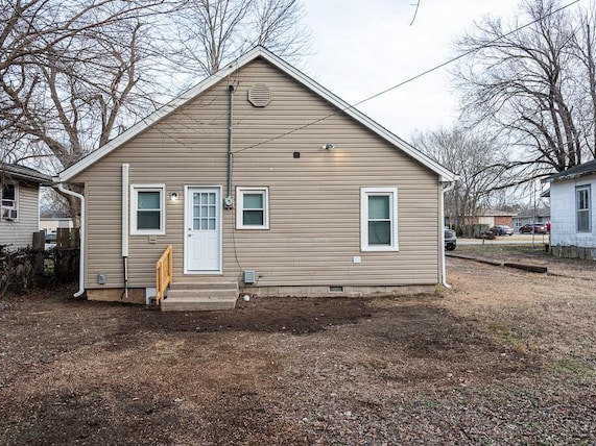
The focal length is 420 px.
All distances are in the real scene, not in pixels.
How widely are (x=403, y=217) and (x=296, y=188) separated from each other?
2490mm

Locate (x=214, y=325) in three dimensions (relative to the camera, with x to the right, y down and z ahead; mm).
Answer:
(-1380, 1697, 6931)

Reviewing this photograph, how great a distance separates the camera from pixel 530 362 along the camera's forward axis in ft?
16.4

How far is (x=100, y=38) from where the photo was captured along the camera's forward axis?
617 cm

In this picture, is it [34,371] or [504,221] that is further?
[504,221]

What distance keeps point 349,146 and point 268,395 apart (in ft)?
21.6

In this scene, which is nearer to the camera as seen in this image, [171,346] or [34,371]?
[34,371]

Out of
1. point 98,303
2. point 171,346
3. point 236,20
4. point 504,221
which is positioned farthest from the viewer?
point 504,221

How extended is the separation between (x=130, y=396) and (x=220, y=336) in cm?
232

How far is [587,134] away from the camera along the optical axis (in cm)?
2341

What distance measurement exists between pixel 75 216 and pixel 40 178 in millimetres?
5147

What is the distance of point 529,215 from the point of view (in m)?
71.1

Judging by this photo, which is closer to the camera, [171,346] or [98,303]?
[171,346]

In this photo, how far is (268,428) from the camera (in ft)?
11.0

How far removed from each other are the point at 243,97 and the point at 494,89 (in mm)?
19294

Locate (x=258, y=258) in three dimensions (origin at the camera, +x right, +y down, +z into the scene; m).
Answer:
(-0.88, 0.79, 9.26)

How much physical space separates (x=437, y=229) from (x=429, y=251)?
54 centimetres

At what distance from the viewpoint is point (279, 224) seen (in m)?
9.30

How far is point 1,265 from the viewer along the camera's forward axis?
9.08 metres

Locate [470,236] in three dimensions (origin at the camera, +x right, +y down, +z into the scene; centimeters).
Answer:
(1713, 129, 4212)

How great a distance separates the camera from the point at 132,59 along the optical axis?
6574mm

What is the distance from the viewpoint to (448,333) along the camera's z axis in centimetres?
628

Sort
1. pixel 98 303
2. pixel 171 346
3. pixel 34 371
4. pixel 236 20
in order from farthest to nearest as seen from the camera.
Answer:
pixel 236 20 > pixel 98 303 > pixel 171 346 > pixel 34 371
